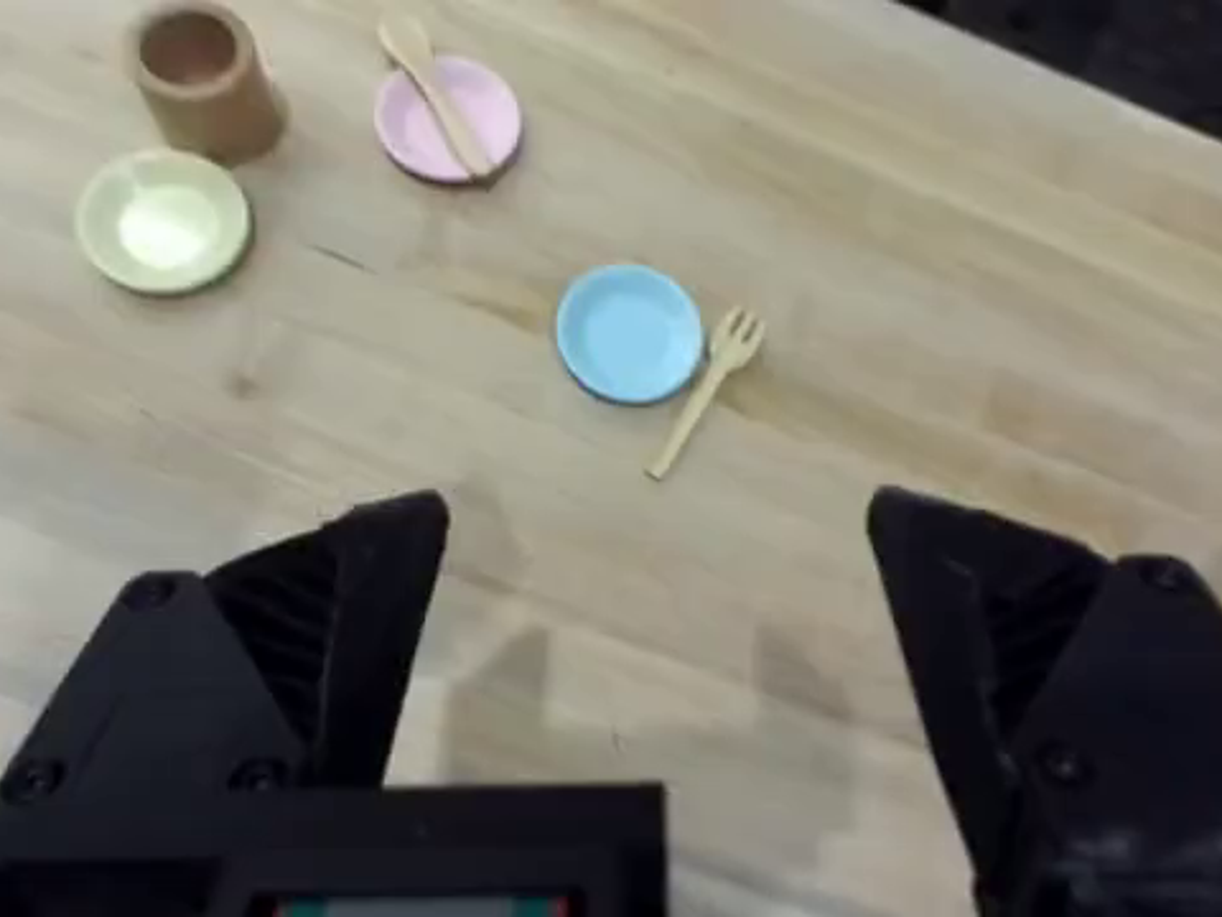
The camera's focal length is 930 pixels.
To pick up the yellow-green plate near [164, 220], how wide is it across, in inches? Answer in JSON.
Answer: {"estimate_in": 3.3}
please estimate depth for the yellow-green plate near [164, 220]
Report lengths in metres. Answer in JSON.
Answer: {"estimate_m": 0.474}
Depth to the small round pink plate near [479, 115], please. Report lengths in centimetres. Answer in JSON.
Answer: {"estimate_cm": 52.2}
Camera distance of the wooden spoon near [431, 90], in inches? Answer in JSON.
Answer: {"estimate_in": 20.4}
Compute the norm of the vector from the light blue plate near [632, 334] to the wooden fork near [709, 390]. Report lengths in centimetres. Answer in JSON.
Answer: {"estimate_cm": 5.1}
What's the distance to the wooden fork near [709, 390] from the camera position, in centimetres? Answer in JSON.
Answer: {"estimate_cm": 49.9}
